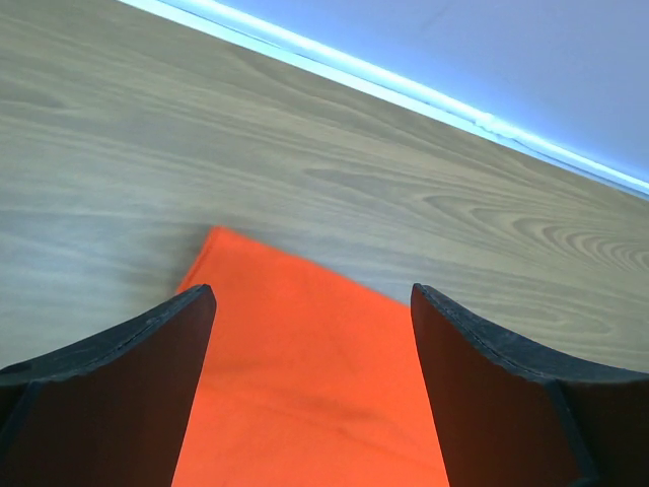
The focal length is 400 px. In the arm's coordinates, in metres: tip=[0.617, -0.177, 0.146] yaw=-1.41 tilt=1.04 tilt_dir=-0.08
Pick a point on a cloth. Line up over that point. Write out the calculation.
Cloth: at (311, 398)
Where the gripper would land: (251, 291)
Offset right in the picture ≈ 0.043 m
Offset up in the picture ≈ -0.074 m
Picture right, in the arm's axes = (cos(yaw), sin(yaw)) = (cos(-1.41), sin(-1.41)) = (0.160, -0.987)
Picture up, in the arm's axes = (-sin(yaw), cos(yaw)) = (0.987, 0.160)
Move = offset right · picture right + offset up · picture up = 0.043 · (0.160, -0.987) + (-0.074) · (0.987, 0.160) = (-0.066, -0.054) m
New position = tip + move = (0.617, -0.177) + (-0.066, -0.054) = (0.551, -0.231) m
Length of the move = √((-0.066)² + (-0.054)²) = 0.085 m
Lined up before moving (within 0.02 m)? 0.085 ≥ 0.02, so no
